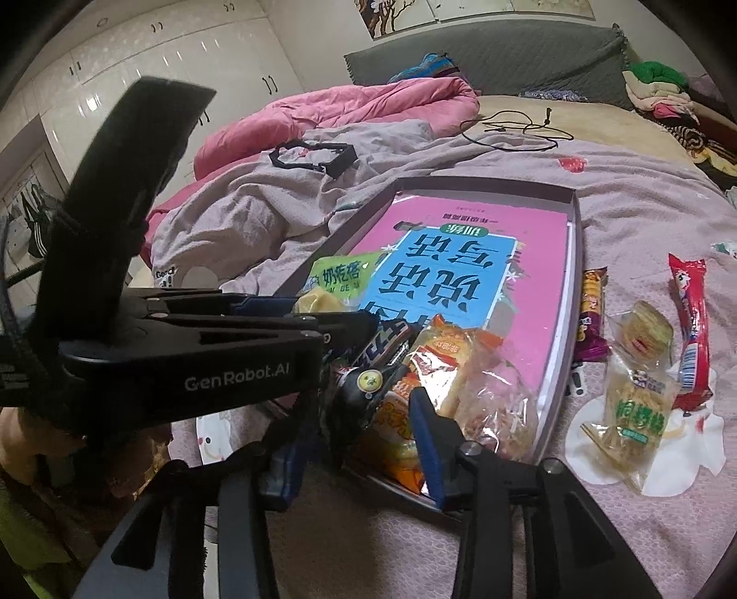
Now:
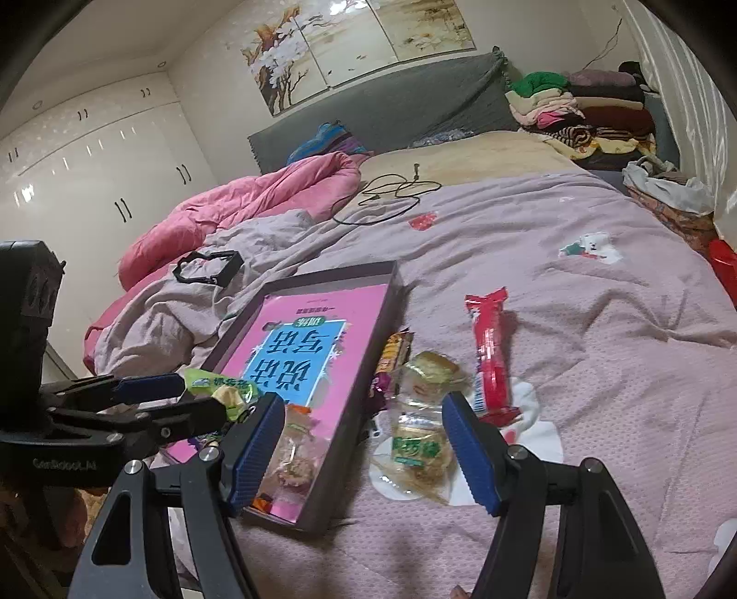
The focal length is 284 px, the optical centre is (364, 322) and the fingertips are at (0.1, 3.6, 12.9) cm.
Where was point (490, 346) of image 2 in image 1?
[703, 318]
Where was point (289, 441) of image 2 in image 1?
[493, 382]
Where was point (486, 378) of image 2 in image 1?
[700, 352]
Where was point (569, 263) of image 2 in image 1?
[727, 261]
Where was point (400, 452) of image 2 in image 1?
[627, 421]
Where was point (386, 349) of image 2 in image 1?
[587, 285]
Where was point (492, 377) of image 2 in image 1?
[705, 352]
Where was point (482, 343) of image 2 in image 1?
[694, 312]
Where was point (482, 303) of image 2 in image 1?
[689, 268]
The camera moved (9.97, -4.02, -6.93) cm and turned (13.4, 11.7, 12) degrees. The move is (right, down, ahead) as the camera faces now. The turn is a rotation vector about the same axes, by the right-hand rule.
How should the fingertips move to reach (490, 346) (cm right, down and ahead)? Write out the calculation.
Match in image 1: (703, 318)
Lens distortion: too large to triangulate
Depth by eye ~ 19.1 cm
Right of the camera ~ 9.2 cm
Down from the camera ~ 1.8 cm
Offset = (right, down, depth) - fingertips = (9.2, 1.8, 19.1) - (0.1, 3.6, 12.9) = (9.1, -1.8, 6.2) cm
Is that point where the fingertips would close? no
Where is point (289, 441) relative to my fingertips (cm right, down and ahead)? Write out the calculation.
Match in image 1: (493, 382)
Lens distortion: too large to triangulate
Depth by eye ~ 18.6 cm
Right of the camera ~ -5.4 cm
Down from the camera ~ 8.6 cm
Offset = (right, down, depth) - fingertips = (-5.4, 8.6, 18.6) - (0.1, 3.6, 12.9) = (-5.5, 5.0, 5.7) cm
Is that point where the fingertips would close? no
